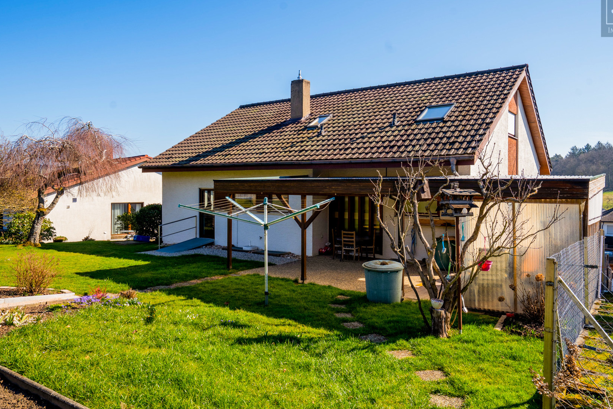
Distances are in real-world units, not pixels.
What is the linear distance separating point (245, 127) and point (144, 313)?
12380 millimetres

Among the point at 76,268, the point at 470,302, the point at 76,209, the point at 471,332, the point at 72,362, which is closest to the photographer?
the point at 72,362

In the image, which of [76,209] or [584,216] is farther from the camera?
[76,209]

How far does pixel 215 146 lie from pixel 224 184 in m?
5.41

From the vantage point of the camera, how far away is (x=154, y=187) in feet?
81.4

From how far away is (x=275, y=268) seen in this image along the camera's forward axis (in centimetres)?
1244

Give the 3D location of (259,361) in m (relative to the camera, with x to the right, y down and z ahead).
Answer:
(-0.61, 2.03, 5.39)

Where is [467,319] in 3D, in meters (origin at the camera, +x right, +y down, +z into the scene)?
(2.89, 2.06, 7.31)

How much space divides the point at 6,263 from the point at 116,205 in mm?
10403

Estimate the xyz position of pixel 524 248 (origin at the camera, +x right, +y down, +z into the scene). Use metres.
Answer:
(4.08, 0.83, 7.56)

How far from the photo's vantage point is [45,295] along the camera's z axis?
863cm

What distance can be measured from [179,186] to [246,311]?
11.4m

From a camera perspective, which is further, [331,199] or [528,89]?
[528,89]

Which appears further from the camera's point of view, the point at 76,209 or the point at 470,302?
the point at 76,209

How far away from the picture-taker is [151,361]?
5.34 m

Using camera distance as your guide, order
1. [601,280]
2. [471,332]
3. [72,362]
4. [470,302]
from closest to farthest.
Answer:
[72,362] → [471,332] → [470,302] → [601,280]

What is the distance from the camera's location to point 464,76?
14946 mm

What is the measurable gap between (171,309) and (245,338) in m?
2.31

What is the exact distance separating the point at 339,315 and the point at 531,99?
11896 mm

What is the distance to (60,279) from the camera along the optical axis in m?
10.9

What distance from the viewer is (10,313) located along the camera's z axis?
22.8 feet

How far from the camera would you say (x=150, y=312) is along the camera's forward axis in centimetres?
766

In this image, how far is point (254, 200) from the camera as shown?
44.6ft
